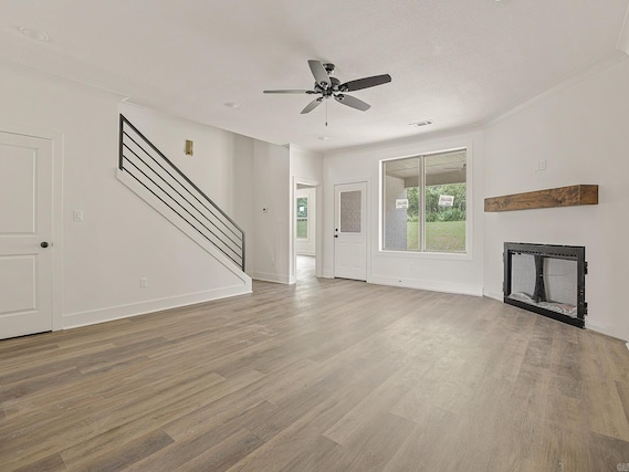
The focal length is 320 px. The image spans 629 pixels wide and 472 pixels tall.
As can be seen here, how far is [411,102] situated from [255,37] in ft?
8.05

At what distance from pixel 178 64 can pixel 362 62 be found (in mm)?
1978

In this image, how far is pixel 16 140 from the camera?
3401 millimetres

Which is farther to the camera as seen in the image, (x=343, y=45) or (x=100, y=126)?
(x=100, y=126)

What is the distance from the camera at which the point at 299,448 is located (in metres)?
1.68

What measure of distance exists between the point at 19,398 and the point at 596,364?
4534 millimetres

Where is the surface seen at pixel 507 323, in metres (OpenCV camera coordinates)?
(2.39, 1.08, 4.00)

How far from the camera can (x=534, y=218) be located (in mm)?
4503

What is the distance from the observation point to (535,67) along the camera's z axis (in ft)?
11.8

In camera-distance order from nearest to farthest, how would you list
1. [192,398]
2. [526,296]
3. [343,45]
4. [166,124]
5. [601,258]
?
[192,398] → [343,45] → [601,258] → [526,296] → [166,124]

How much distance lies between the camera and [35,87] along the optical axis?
3540 mm

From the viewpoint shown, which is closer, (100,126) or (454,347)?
(454,347)

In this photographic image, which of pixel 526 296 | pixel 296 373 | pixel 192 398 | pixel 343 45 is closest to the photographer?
pixel 192 398

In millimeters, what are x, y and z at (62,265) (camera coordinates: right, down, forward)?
(-2987, 354, 3702)

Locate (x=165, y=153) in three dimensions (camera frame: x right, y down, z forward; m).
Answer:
(-2.84, -1.58, 6.00)

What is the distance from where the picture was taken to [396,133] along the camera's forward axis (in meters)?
5.97

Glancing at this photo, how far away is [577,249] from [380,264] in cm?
344

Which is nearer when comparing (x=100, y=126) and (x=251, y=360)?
(x=251, y=360)

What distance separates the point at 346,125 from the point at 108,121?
11.6 feet

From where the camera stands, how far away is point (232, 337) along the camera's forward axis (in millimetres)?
3425

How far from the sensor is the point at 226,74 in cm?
363

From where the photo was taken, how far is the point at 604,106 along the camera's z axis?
3616 millimetres

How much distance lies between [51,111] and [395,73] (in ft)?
13.2
